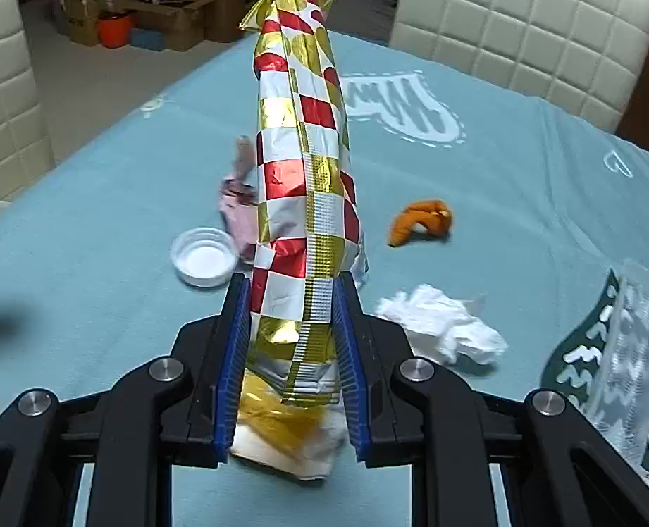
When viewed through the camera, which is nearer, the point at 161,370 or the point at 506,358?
the point at 161,370

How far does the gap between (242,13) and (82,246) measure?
2262mm

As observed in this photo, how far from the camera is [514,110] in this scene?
1.518 feet

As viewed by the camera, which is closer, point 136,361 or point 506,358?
point 136,361

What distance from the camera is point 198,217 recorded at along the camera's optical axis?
0.965ft

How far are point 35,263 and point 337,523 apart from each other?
0.785ft

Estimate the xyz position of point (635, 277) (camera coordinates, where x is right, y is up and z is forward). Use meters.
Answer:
(0.272, -0.026, 0.312)

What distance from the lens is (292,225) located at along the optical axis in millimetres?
121

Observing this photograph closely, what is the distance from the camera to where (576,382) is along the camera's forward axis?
9.75 inches

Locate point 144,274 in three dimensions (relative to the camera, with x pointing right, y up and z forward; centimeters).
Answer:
(-11.1, -1.0, 25.7)

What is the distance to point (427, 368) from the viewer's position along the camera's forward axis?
0.271 ft

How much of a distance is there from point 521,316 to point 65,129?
1789mm

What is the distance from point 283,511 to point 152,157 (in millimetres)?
277

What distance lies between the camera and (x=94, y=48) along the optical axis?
195.0 centimetres

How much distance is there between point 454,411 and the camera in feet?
0.234

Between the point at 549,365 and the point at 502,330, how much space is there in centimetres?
4.2

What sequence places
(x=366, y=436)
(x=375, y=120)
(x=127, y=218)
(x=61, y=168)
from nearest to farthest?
(x=366, y=436) < (x=127, y=218) < (x=61, y=168) < (x=375, y=120)

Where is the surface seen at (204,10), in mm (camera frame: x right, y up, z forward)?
(-633, 1335, 1973)

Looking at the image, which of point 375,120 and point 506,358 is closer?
point 506,358

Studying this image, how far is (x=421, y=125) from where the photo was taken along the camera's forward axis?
0.409 m

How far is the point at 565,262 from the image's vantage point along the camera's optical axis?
1.033 ft

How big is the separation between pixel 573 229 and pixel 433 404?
33.9 cm

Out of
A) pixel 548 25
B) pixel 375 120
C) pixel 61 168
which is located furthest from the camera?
pixel 548 25
